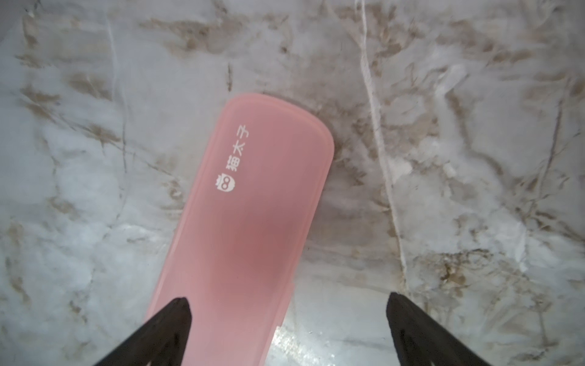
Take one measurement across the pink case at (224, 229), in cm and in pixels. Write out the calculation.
True span ≈ 8.4 cm
Endpoints: (182, 215), (299, 256)
Apparent span = √((299 - 182)² + (256 - 215)²) = 124 px
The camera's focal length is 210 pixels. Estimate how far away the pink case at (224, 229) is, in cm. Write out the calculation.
Depth = focal length × true span / apparent span = 210 × 8.4 / 124 = 14.2 cm
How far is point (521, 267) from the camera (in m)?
0.15
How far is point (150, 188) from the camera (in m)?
0.14
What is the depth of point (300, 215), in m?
0.14
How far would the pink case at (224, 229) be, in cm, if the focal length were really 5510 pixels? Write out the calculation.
Depth = focal length × true span / apparent span = 5510 × 8.4 / 124 = 373.3 cm
